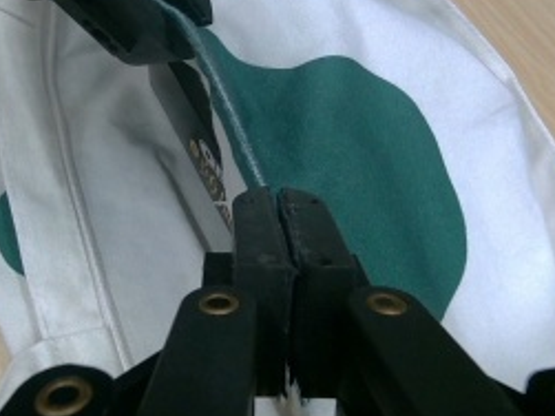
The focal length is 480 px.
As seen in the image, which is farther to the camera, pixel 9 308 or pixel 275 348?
pixel 9 308

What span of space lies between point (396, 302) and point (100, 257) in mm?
165

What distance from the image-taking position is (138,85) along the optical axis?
0.258 metres

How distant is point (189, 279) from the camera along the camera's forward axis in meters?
0.212

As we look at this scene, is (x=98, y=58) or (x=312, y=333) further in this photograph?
(x=98, y=58)

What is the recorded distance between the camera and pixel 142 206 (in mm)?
221

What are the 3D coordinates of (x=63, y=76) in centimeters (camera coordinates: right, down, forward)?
(-11.1, -6.8, 23.7)

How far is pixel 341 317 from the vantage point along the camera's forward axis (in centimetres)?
7.7

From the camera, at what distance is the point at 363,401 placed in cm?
7.2

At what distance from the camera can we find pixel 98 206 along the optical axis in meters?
0.218

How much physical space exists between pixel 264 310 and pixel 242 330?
0.013 m

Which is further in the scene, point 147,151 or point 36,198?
point 147,151

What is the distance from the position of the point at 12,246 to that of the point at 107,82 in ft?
0.336

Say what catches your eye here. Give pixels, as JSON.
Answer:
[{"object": "soft cloth bag", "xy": [341, 131]}]

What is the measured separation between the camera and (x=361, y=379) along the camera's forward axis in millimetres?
72

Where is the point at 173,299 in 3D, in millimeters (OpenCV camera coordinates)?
(-46, 40, 209)

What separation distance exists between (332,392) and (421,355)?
0.079ft

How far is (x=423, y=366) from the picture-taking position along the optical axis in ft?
0.200
